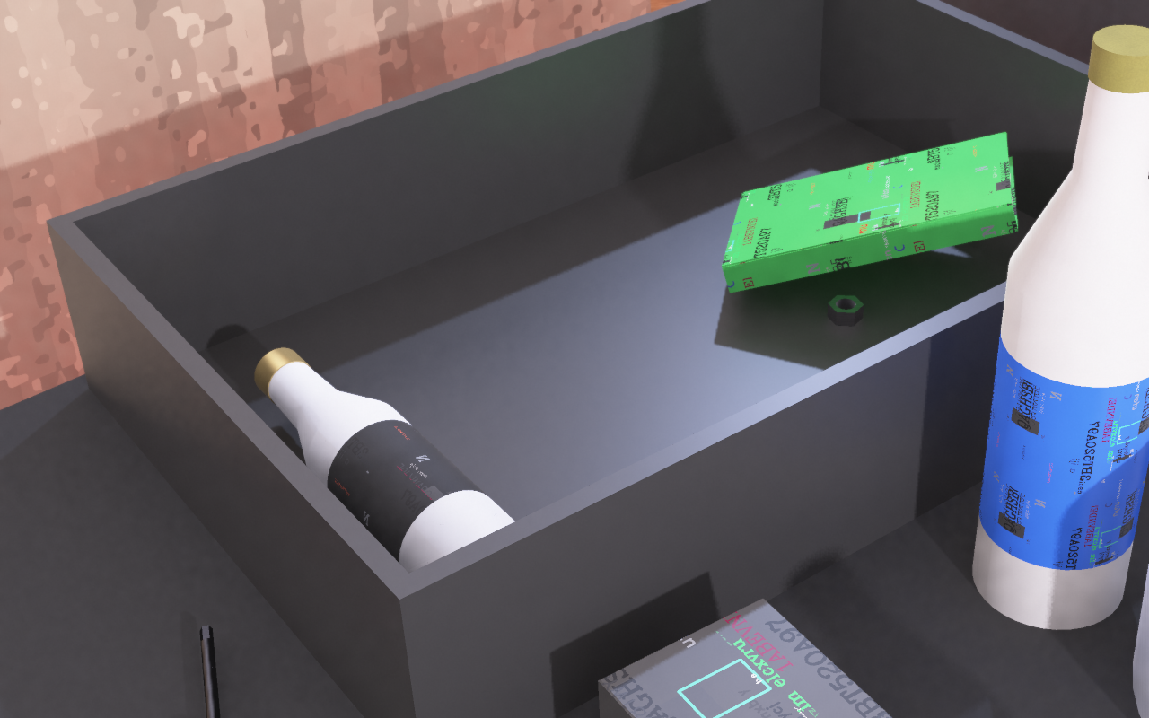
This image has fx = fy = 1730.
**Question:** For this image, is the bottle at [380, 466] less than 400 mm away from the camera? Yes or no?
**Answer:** No

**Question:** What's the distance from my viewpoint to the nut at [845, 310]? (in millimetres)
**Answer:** 1077

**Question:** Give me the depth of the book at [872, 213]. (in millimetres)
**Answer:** 1080

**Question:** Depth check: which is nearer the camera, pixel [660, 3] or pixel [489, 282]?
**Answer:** pixel [489, 282]

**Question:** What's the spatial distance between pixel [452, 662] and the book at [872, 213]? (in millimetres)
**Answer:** 454

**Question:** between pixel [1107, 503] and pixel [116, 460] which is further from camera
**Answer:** pixel [116, 460]

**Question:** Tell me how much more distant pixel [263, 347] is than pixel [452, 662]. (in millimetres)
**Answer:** 325

